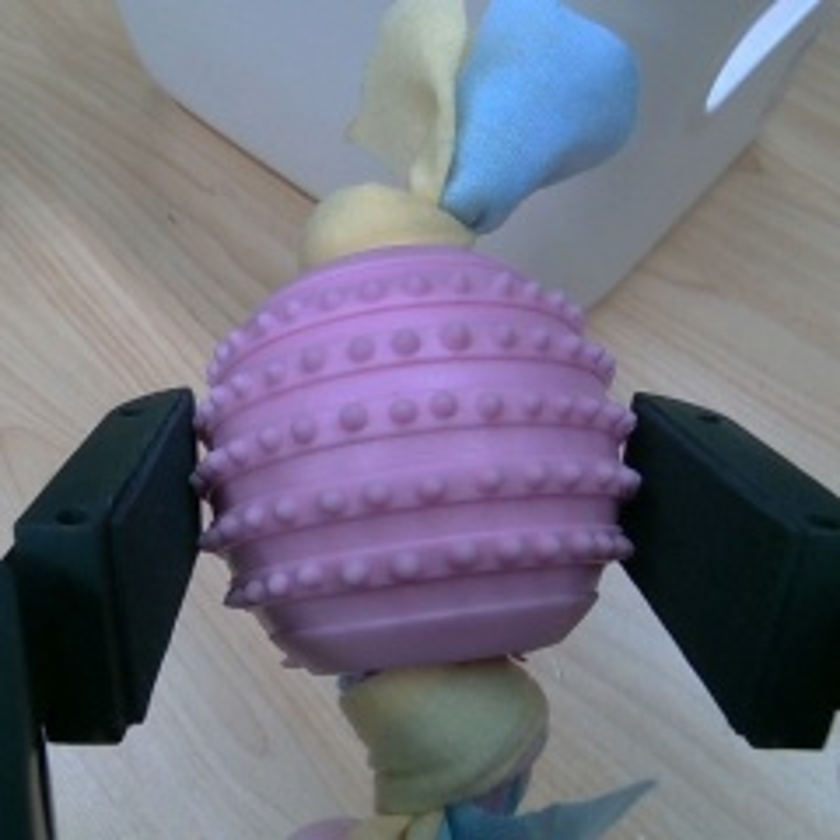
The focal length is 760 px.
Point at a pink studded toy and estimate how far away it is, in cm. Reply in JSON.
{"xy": [414, 481], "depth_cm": 7.4}
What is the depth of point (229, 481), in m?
0.085
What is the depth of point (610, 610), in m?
0.237
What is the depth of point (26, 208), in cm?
33.8
